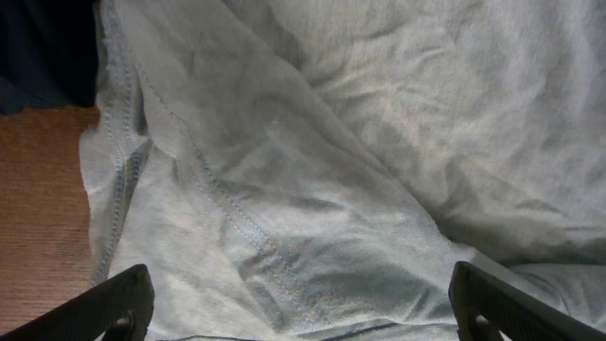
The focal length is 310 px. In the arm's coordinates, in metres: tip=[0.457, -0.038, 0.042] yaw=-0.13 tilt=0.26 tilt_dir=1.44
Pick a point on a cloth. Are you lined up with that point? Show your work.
Cloth: pixel (339, 145)
Going straight down, the gripper lands at: (301, 236)
Offset right in the image ~ 0.014 m
Offset up in the image ~ 0.038 m
Image right, in the arm's axes = (cos(yaw), sin(yaw)) = (cos(-0.13), sin(-0.13)) = (0.992, -0.130)
Image up, in the arm's axes = (-sin(yaw), cos(yaw)) = (0.130, 0.992)
Move = offset right * image right + offset up * image up = 0.014 * (0.992, -0.130) + 0.038 * (0.130, 0.992) = (0.019, 0.036) m
Target = tip + move = (0.457, -0.038) + (0.019, 0.036) = (0.476, -0.002) m
Distance to move = sqrt(0.019**2 + 0.036**2) = 0.041 m
Lined up (within 0.02 m)? 0.041 >= 0.02, so no
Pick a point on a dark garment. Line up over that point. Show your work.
Dark garment: pixel (49, 62)
Going straight down, the gripper lands at: (301, 236)
Offset right in the image ~ -0.084 m
Offset up in the image ~ 0.067 m
Image right, in the arm's axes = (cos(yaw), sin(yaw)) = (cos(-0.13), sin(-0.13)) = (0.992, -0.130)
Image up, in the arm's axes = (-sin(yaw), cos(yaw)) = (0.130, 0.992)
Move = offset right * image right + offset up * image up = -0.084 * (0.992, -0.130) + 0.067 * (0.130, 0.992) = (-0.075, 0.077) m
Target = tip + move = (0.457, -0.038) + (-0.075, 0.077) = (0.382, 0.039) m
Distance to move = sqrt((-0.075)**2 + 0.077**2) = 0.107 m
Lined up to begin with (within 0.02 m)? 0.107 >= 0.02, so no
